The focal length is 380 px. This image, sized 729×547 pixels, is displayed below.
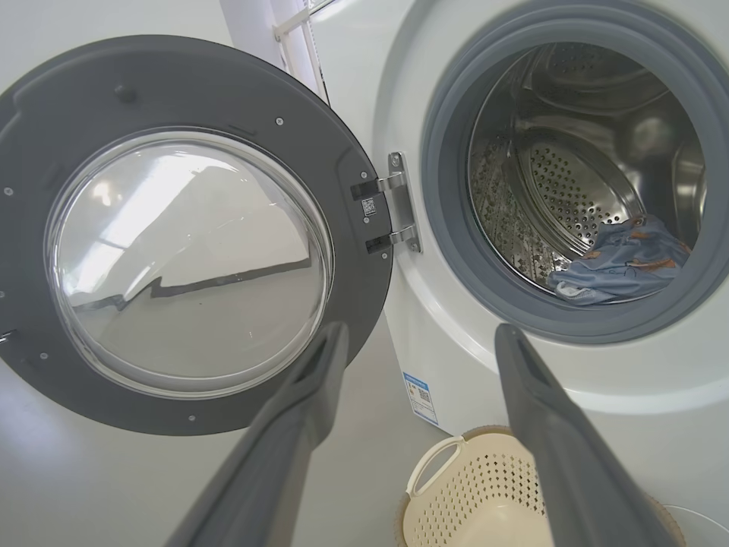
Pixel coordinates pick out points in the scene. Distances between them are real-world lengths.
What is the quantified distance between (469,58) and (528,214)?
373 mm

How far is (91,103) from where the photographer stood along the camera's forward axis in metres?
0.353

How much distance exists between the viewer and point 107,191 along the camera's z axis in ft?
1.211

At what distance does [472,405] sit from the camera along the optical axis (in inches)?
22.10

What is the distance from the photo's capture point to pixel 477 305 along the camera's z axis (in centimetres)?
48.4

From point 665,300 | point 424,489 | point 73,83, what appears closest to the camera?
point 665,300

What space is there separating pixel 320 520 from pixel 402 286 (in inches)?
15.59

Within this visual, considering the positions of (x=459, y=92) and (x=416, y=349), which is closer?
(x=459, y=92)

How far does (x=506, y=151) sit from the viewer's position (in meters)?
0.638

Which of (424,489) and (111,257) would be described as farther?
(424,489)

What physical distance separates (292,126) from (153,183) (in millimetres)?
149

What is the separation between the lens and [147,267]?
39.2 cm

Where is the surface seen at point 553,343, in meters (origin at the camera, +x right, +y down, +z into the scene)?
(0.223, 0.083, 0.416)

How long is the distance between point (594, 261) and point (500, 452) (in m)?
0.292

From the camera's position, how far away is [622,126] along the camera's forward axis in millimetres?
503

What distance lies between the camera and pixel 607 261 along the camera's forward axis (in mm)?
424

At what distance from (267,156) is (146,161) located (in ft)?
0.368

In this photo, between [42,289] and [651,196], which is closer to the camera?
[42,289]

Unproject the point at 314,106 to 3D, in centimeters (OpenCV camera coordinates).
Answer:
(-5.6, -18.4, 41.5)

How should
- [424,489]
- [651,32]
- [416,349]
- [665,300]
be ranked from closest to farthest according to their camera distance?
1. [651,32]
2. [665,300]
3. [424,489]
4. [416,349]

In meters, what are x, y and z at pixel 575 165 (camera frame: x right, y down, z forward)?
(0.350, -0.180, 0.579)

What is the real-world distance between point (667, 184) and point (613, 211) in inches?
3.29

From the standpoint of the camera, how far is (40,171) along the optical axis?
354mm
